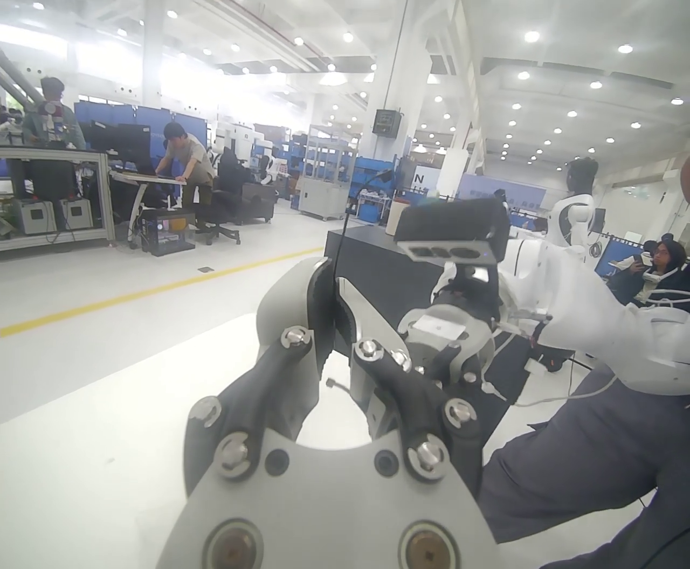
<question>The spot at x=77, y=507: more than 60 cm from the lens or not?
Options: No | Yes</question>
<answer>No</answer>
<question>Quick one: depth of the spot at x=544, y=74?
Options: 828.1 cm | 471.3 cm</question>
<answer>471.3 cm</answer>
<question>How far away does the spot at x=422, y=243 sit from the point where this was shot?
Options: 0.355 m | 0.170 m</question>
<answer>0.170 m</answer>
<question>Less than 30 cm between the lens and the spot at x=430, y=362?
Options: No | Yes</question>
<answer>Yes</answer>
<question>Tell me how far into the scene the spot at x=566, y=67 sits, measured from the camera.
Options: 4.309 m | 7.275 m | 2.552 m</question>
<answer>4.309 m</answer>
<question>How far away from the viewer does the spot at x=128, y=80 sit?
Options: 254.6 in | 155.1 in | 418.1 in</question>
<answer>155.1 in</answer>
